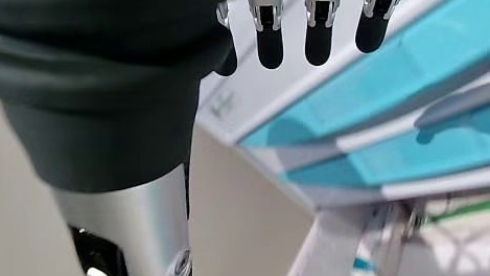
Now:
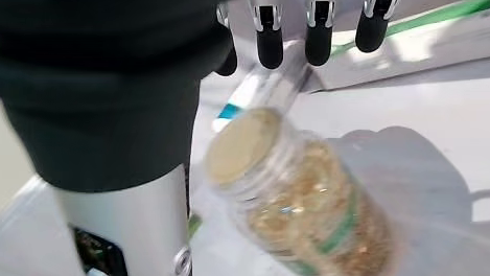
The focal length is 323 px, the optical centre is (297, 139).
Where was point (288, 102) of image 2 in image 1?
[392, 268]
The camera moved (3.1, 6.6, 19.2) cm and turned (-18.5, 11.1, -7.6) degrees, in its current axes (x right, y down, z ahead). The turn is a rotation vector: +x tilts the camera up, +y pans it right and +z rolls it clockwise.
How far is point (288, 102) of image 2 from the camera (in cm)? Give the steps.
In image 1: (392, 268)
Lens distortion: small
Corrected for the turn = (392, 268) rotated by (18.5, -11.1, 7.6) degrees = (313, 161)
Disparity in y = 161 - 102 = 59 px
Pixels from centre = 161 - 139 = 22 px
Depth = (focal length * move down - pixels from centre * move ahead) / disparity = (323 * 6.6 - 22 * 19.2) / 59 = (2131.8 - 422.4) / 59 = 1709.4 / 59 = 29.0 cm
